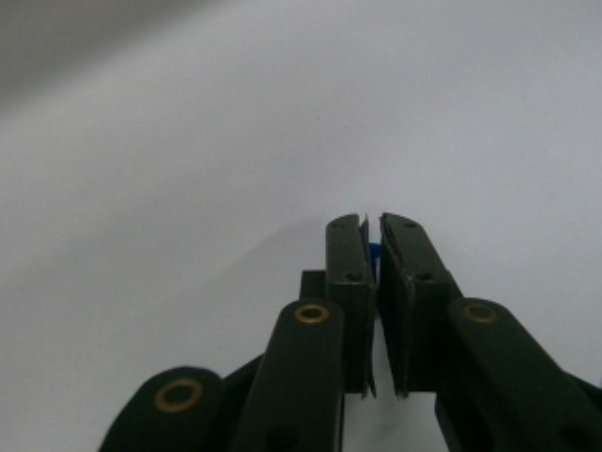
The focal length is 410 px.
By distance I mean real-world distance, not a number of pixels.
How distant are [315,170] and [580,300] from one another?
8.3 cm

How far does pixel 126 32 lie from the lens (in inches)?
5.86

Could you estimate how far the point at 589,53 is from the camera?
0.457ft

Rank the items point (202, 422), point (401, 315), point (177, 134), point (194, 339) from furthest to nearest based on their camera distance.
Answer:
point (177, 134) > point (194, 339) > point (401, 315) > point (202, 422)

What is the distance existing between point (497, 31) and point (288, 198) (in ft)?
0.335

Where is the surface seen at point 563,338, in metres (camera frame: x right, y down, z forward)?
(0.069, 0.029, 0.102)

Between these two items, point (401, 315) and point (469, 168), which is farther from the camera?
point (469, 168)

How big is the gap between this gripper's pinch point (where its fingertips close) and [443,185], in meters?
0.034

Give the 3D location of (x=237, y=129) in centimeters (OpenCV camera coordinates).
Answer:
(-2.0, -3.1, 13.1)

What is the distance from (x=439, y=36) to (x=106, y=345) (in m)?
0.146

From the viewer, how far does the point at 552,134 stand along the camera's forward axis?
0.127 m

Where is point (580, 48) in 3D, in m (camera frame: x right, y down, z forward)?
(0.101, -0.065, 0.141)

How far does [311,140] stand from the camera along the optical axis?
129 millimetres

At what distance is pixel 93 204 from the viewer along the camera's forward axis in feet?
0.403

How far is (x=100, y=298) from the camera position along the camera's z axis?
0.367ft

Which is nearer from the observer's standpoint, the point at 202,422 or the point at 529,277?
the point at 202,422

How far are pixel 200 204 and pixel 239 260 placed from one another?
22 mm

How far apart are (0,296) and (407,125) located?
12.6 centimetres

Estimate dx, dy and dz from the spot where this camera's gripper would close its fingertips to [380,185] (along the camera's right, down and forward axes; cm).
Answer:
(0.7, -2.0, 0.9)

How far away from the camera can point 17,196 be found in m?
0.125

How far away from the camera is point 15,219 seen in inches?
4.79

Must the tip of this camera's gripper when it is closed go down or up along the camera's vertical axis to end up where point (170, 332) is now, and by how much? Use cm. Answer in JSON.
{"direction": "down", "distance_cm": 2.0}

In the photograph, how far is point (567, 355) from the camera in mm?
101

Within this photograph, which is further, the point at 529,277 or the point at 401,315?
the point at 529,277

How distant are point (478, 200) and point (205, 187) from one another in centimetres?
8.1

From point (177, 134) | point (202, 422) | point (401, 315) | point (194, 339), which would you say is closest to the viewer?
point (202, 422)

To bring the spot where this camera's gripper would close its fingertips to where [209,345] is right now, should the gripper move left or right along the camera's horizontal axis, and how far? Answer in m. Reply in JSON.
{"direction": "left", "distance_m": 0.040}
